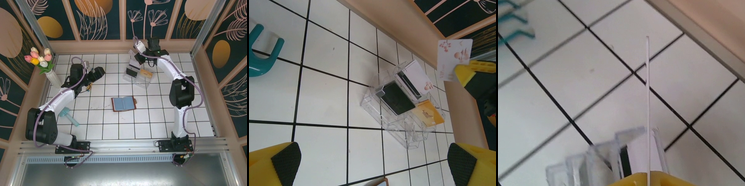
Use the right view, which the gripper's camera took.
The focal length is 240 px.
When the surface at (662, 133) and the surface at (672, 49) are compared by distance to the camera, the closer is the surface at (662, 133).
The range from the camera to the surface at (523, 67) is 33.1 cm.
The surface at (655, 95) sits 30.7 cm from the camera.
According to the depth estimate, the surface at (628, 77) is 32.0 cm from the camera.
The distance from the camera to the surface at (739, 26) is 30.1 cm.
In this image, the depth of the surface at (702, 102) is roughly 29.9 cm.
